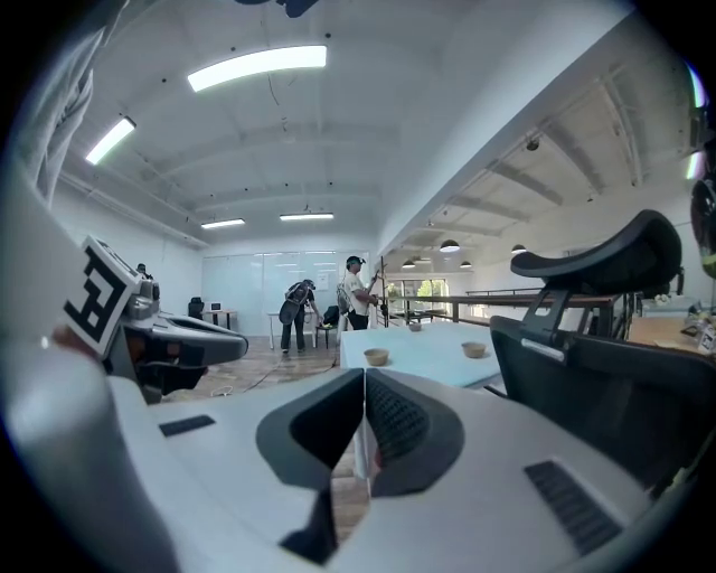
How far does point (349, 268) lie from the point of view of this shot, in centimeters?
245 centimeters.
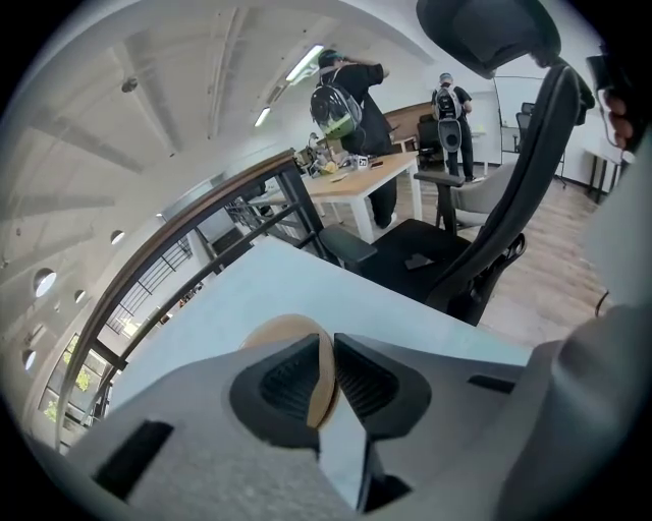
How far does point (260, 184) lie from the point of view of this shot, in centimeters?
56 centimeters.
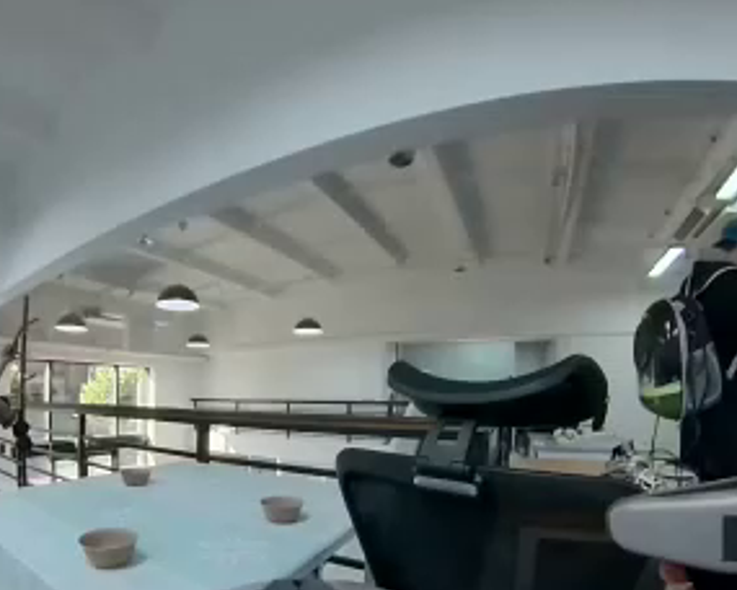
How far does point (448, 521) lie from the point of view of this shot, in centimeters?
54 centimeters.
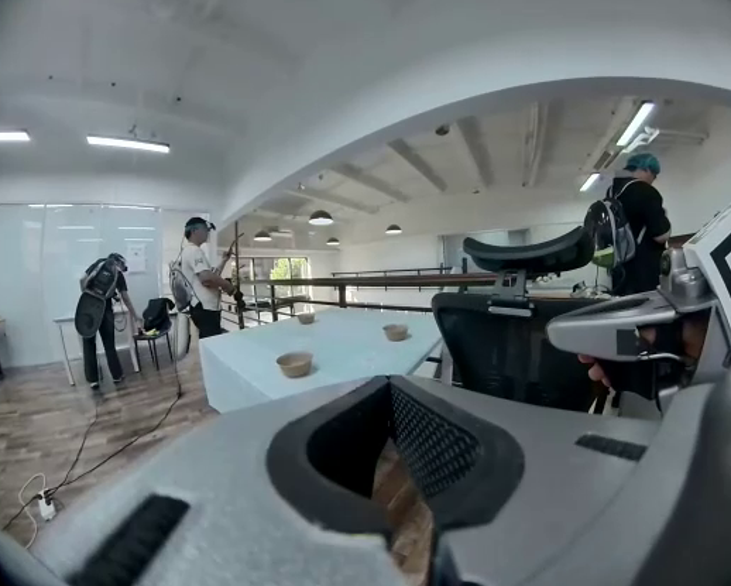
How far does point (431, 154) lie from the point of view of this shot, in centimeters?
423 centimeters.
